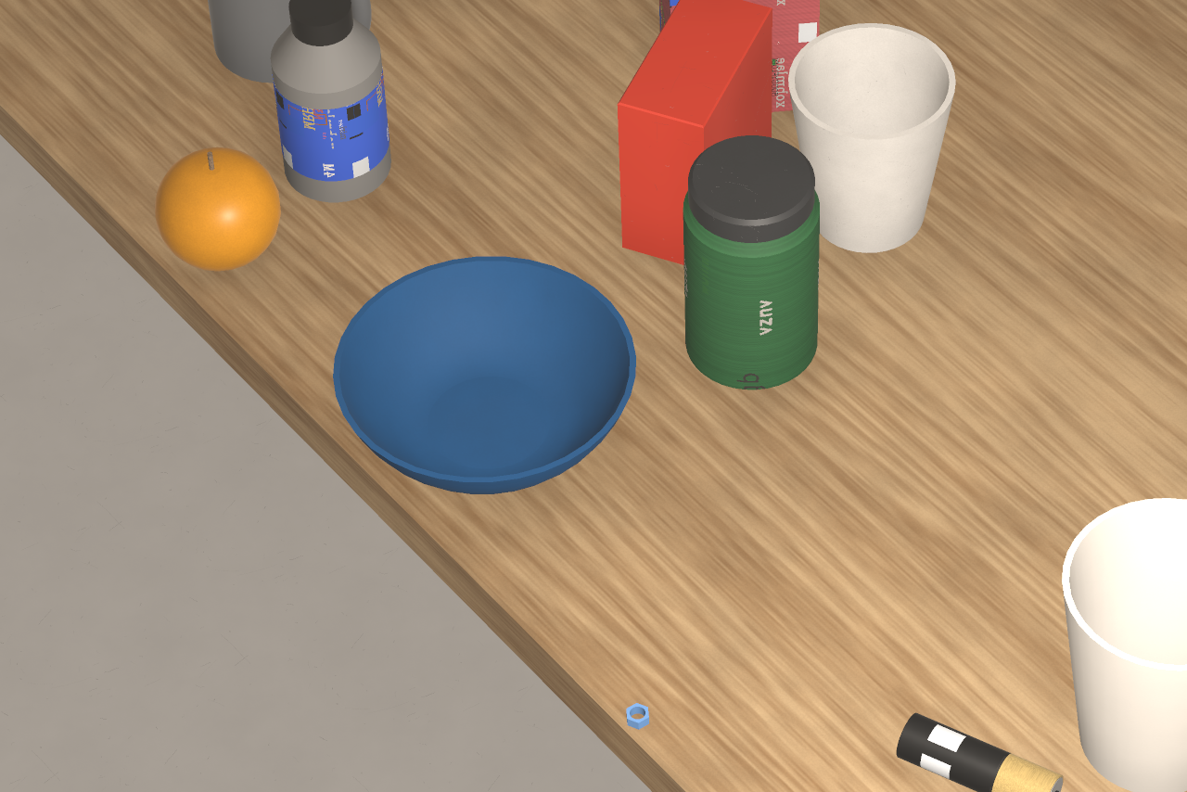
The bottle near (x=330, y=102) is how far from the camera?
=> 1.90m
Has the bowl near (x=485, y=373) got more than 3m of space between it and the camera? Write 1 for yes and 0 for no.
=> 0
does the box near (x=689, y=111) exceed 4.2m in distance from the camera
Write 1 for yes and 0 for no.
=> 0
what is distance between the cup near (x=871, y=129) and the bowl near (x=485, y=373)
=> 0.23m
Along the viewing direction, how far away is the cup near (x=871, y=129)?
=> 1.93m
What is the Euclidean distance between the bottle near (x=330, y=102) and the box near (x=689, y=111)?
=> 0.18m
